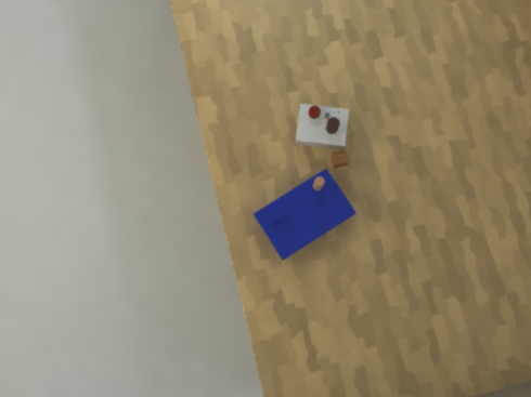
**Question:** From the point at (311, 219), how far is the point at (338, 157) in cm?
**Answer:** 15.0

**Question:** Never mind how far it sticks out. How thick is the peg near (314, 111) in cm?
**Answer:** 2.7

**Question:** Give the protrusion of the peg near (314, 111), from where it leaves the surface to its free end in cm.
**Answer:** 1.1

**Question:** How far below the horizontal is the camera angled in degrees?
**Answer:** 80

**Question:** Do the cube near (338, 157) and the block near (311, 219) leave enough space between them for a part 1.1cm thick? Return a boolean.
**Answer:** True

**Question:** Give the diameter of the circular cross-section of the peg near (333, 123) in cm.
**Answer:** 2.8

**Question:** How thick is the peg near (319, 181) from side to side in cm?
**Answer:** 2.1

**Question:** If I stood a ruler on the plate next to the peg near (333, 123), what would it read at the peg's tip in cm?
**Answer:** 3.4

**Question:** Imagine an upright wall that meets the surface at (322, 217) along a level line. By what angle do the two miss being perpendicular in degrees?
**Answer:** 0

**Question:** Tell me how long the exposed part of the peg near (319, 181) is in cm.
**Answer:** 4.8

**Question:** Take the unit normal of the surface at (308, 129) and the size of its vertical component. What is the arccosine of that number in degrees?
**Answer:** 0

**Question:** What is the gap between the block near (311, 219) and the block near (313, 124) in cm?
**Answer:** 5.3

